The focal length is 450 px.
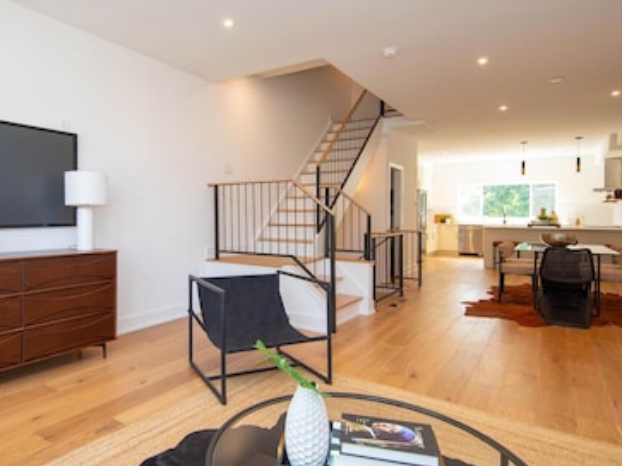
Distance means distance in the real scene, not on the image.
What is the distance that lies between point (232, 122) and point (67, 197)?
2733 mm

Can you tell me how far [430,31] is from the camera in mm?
3924

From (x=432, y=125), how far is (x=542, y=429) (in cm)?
606

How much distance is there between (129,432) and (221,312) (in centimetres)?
79

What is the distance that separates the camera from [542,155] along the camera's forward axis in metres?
12.5

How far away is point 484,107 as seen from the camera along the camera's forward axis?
6.75 metres

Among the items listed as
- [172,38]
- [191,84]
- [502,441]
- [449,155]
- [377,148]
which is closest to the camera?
[502,441]

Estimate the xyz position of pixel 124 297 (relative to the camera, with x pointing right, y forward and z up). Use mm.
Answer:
(-1775, 4034, -605)

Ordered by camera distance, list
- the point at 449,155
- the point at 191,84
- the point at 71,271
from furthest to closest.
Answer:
the point at 449,155 → the point at 191,84 → the point at 71,271

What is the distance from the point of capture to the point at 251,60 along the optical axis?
4.44 meters

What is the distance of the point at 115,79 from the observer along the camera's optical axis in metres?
3.85

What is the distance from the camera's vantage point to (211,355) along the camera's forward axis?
11.4 ft

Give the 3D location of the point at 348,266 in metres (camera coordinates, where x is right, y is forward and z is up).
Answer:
(0.39, 5.42, -0.38)

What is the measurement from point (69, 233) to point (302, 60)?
109 inches

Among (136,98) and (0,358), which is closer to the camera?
(0,358)

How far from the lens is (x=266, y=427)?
5.44ft

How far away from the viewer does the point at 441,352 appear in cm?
393

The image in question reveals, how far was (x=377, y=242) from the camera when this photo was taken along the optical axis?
6.68 meters

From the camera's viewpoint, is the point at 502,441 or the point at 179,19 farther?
the point at 179,19

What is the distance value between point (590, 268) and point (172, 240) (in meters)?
4.45

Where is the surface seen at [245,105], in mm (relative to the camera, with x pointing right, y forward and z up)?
(-891, 5830, 1684)

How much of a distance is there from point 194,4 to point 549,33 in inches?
116

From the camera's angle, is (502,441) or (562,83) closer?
(502,441)
